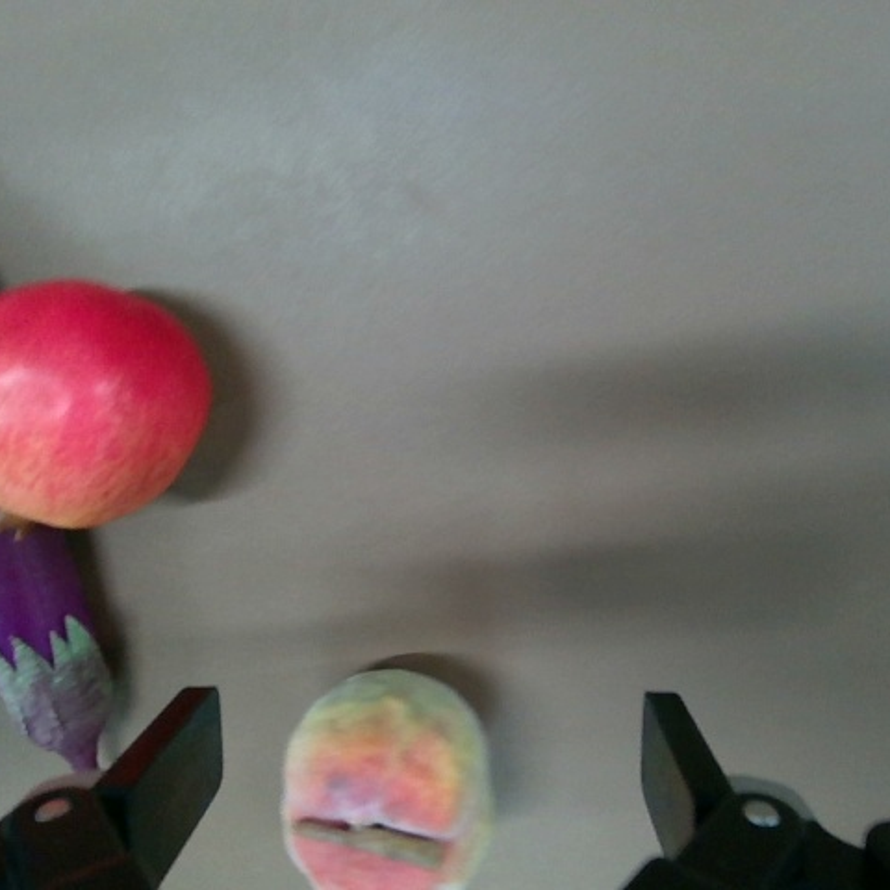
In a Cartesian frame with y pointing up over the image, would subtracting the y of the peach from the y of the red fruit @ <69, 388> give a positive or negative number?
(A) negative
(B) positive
B

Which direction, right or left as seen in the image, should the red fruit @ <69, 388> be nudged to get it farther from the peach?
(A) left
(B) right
A

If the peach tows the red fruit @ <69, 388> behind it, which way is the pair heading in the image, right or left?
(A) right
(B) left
A

